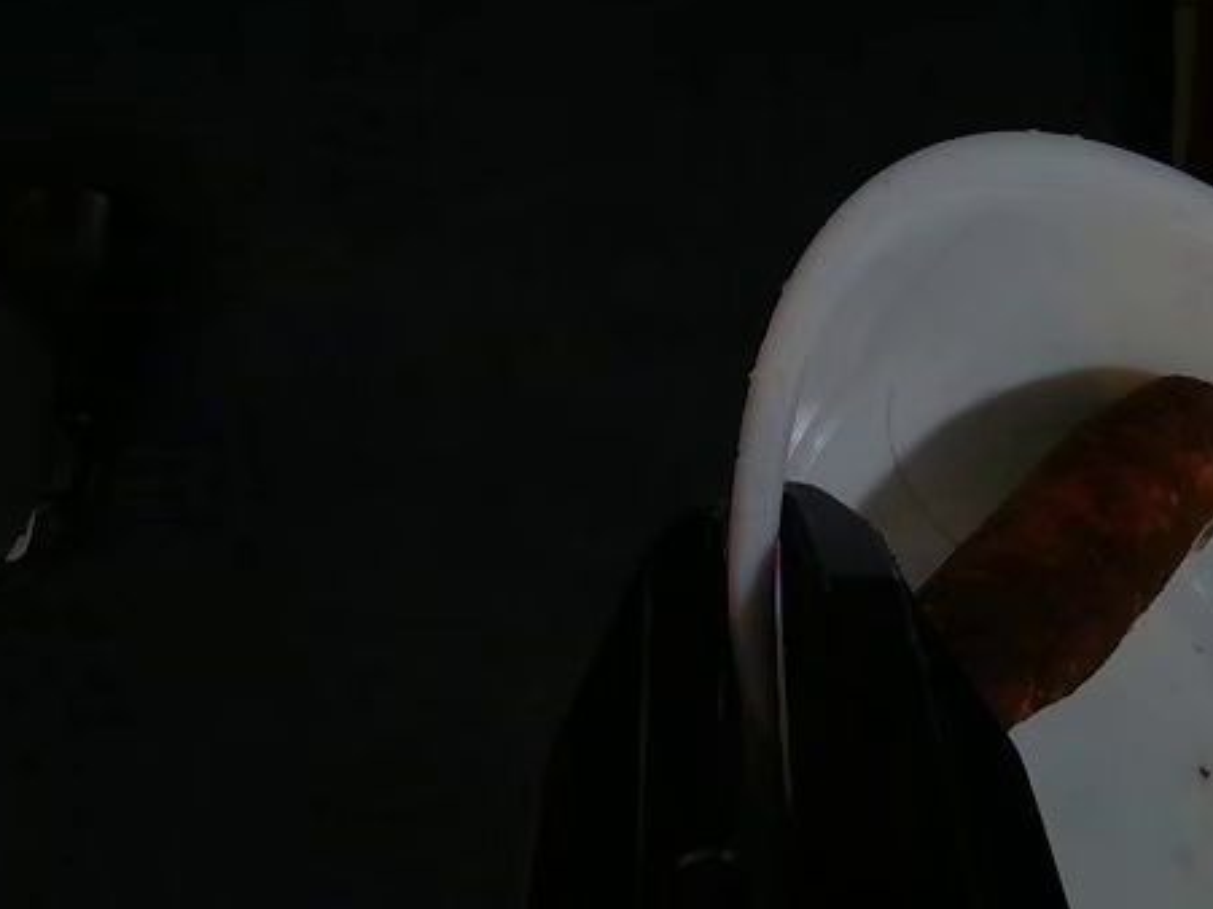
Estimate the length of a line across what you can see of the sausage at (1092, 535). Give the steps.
Real span ≈ 2.2 cm
Edges: (1030, 473), (1155, 598)
Span in pixels = √((1155 − 1030)² + (598 − 473)²) = 177 px
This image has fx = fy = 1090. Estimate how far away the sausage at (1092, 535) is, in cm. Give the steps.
Depth = focal length × real span / span in pixels = 1090 × 2.2 / 177 = 13.5 cm
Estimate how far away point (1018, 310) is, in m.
0.151
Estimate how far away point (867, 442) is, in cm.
14.2
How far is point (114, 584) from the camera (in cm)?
54.7
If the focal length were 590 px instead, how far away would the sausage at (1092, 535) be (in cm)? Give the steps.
Depth = focal length × real span / span in pixels = 590 × 2.2 / 177 = 7.3 cm
